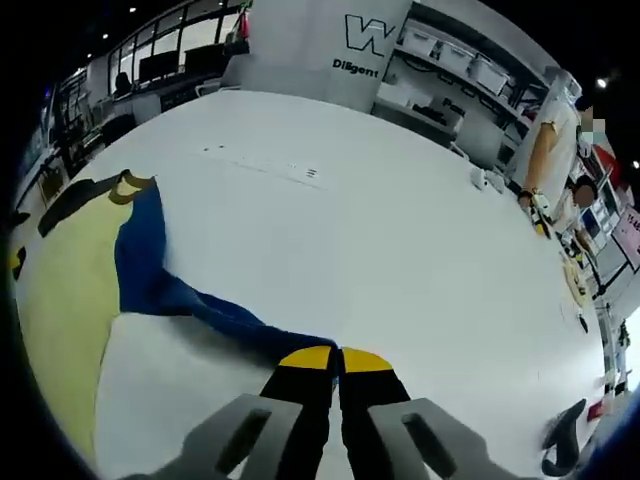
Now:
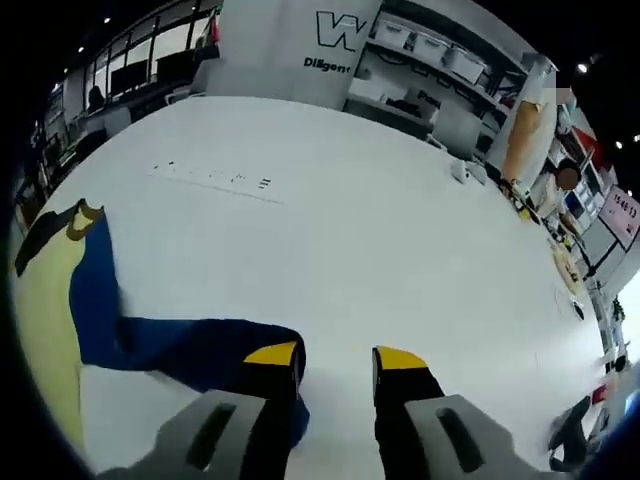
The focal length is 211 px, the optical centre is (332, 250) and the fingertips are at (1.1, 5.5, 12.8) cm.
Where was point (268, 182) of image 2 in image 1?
[314, 172]
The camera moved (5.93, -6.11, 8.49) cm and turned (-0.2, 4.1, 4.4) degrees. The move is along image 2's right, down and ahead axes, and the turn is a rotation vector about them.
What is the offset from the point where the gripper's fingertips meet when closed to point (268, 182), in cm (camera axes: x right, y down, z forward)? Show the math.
Same point in image 1: (314, 172)
Lens distortion: too large to triangulate
Depth by eye ≈ 29.2 cm
Right of the camera ≈ -9.4 cm
Down from the camera ≈ -10.1 cm
Offset = (right, down, depth) - fingertips = (-9.4, -10.1, 29.2) - (1.1, 5.5, 12.8) = (-10.5, -15.6, 16.4) cm
Between the fingers? no
